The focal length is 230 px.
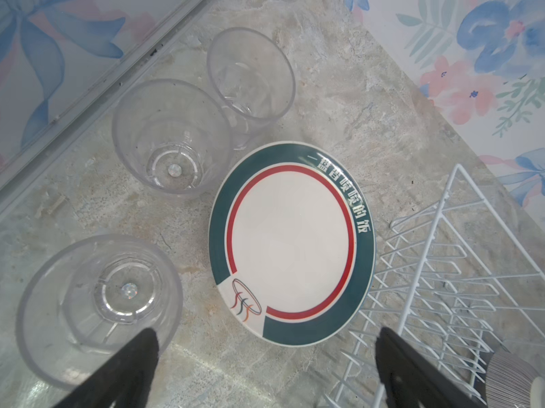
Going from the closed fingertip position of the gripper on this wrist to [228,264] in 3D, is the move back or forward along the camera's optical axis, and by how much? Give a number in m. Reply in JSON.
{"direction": "forward", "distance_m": 0.120}

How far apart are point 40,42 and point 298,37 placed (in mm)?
313

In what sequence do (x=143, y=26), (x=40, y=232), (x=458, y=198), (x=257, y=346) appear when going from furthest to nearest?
1. (x=458, y=198)
2. (x=143, y=26)
3. (x=257, y=346)
4. (x=40, y=232)

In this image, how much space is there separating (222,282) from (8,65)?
232 mm

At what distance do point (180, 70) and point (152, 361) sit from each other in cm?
28.4

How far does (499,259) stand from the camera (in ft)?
1.607

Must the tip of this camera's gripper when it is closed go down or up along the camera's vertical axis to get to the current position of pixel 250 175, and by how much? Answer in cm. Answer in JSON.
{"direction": "up", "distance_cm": 8.1}

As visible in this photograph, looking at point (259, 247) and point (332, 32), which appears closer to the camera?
point (259, 247)

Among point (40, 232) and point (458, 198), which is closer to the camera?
point (40, 232)

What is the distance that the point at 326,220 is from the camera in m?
0.280

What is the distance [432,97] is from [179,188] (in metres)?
0.517

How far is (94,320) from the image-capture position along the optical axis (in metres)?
0.197

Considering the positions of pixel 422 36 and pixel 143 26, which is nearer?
pixel 143 26

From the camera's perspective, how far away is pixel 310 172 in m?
0.274

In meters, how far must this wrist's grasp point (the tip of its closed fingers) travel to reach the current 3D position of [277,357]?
0.200

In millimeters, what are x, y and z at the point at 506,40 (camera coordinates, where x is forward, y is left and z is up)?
(370, -363, 237)

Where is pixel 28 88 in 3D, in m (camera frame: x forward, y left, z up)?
(0.200, 0.217, 0.096)

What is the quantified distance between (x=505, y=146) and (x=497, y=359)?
15.03 inches

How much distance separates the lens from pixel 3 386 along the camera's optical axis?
0.169 m

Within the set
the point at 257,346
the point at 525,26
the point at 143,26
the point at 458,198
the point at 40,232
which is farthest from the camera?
the point at 458,198

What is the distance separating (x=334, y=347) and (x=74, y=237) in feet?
1.017

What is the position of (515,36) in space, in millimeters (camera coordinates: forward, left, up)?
(362, -369, 237)

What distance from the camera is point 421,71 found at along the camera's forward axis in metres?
0.450

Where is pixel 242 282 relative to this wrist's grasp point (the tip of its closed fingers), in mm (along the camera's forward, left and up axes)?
(127, 26, -18)

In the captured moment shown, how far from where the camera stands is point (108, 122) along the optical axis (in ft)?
0.760

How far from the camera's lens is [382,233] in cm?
36.2

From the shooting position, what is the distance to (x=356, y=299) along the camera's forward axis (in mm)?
260
